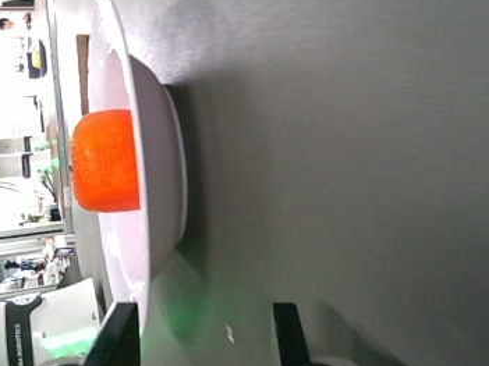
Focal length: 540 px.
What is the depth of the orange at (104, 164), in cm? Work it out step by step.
Physical size: about 6.2 cm
Edges: (101, 112), (107, 210)
Size in pixels = sqrt((107 - 101)^2 + (210 - 112)^2) = 98 px
Distance = focal length * physical size / size in pixels = 540 * 6.2 / 98 = 34.2 cm
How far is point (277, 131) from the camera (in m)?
0.191
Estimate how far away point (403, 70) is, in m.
0.124
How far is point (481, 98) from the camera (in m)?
0.103
